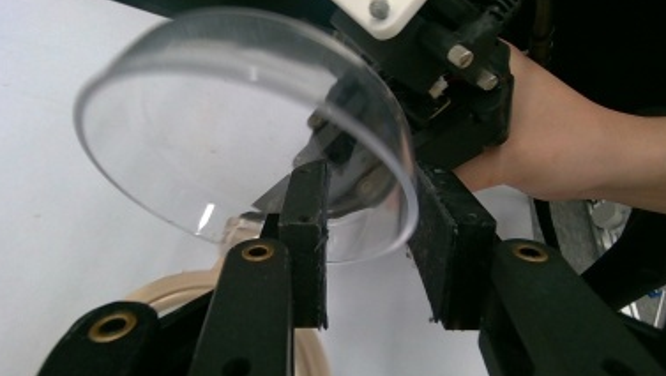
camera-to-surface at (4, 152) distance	9.3 in
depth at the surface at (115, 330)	2.4 in
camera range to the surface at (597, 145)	6.9 in
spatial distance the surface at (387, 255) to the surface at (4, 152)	9.9 in
